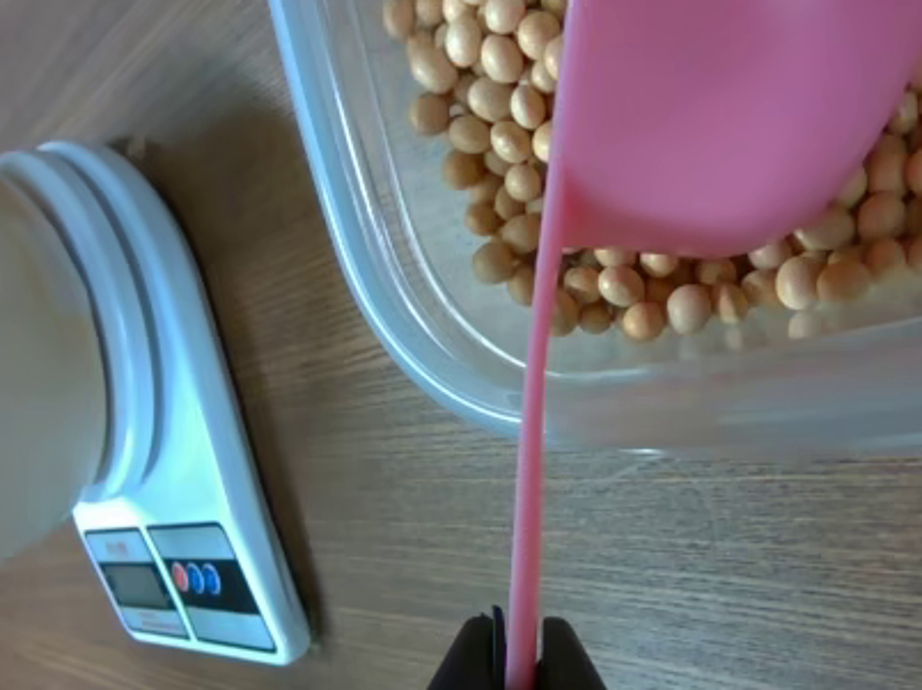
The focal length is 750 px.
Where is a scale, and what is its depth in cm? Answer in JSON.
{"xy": [173, 521], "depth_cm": 29.1}
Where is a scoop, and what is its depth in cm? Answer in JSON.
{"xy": [735, 74], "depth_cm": 9.6}
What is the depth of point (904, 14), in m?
0.094
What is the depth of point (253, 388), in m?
0.276
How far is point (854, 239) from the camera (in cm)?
10.5
